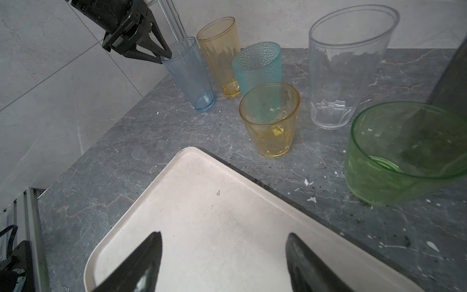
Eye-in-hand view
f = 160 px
If the wrist camera were remounted upside down, on which side of the tall translucent blue tumbler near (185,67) would the gripper show up in its photos, left or right?
left
To separate the tall translucent blue tumbler from the gripper, is it good advice to move the tall translucent blue tumbler toward the camera image's right?
no
